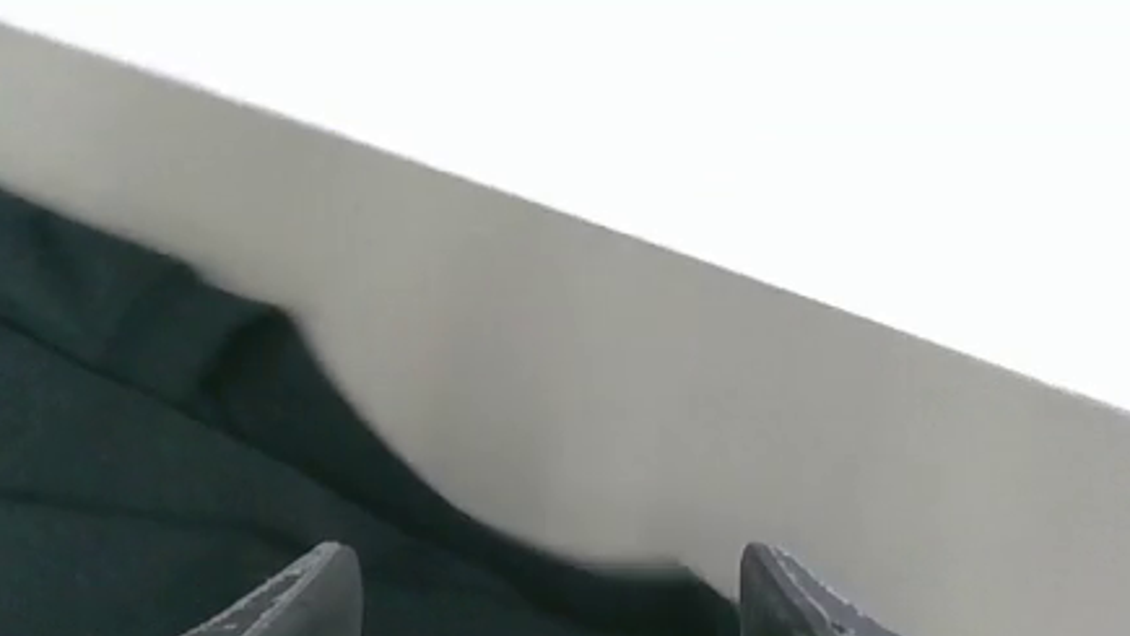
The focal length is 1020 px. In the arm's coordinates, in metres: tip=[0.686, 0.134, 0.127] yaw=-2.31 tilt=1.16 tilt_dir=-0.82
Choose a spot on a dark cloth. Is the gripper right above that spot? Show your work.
Dark cloth: at (35, 447)
Spot straight below the gripper: (474, 621)
Offset right in the picture ~ -0.100 m
Offset up in the picture ~ 0.035 m
Picture right, in the arm's axes = (cos(yaw), sin(yaw)) = (cos(-2.31), sin(-2.31)) = (-0.674, -0.739)
Picture up, in the arm's axes = (-sin(yaw), cos(yaw)) = (0.739, -0.674)
Move = offset right * picture right + offset up * picture up = -0.100 * (-0.674, -0.739) + 0.035 * (0.739, -0.674) = (0.093, 0.050) m
New position = tip + move = (0.686, 0.134) + (0.093, 0.050) = (0.779, 0.184) m
Distance to move = sqrt(0.093**2 + 0.050**2) = 0.106 m
Lined up (within 0.02 m)? 0.106 >= 0.02, so no
